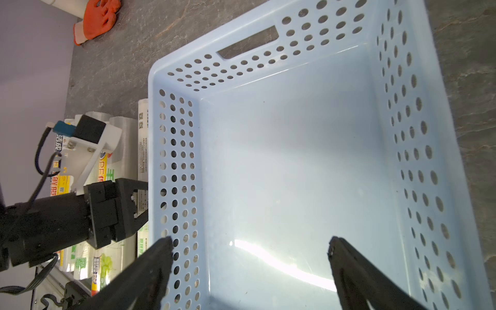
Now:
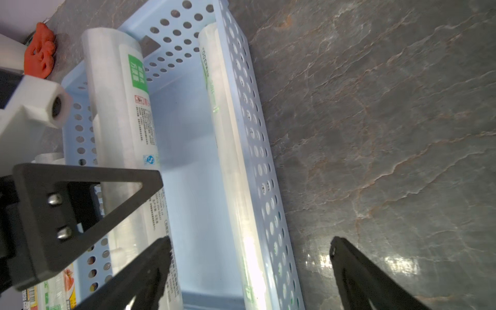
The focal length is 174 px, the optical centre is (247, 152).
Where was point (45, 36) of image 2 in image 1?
out of view
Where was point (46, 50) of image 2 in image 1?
[111, 6]
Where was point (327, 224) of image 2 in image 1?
hidden
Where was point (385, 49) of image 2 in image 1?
out of view
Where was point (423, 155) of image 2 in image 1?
out of view
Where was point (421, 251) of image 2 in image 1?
out of view
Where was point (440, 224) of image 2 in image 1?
out of view
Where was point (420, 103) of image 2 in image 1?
out of view
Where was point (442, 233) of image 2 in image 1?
out of view
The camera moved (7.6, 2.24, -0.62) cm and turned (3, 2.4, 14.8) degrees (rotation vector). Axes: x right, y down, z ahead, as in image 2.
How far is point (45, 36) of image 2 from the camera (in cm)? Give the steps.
Same point in image 1: out of view, so can't triangulate
Depth ≈ 41.4 cm
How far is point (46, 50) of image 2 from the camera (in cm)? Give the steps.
Same point in image 1: (111, 6)
Lens distortion: small, but non-square pixels can throw off triangulation
Depth ≈ 41.9 cm
